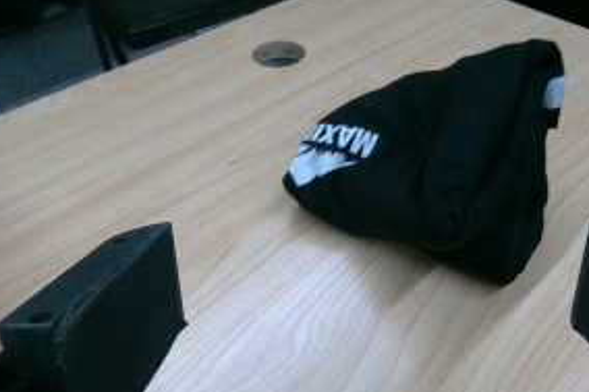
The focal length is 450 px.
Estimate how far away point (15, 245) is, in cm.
27.9
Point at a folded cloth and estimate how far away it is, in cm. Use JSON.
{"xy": [440, 164], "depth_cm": 20.8}
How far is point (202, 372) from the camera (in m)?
0.226
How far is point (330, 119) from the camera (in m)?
0.281
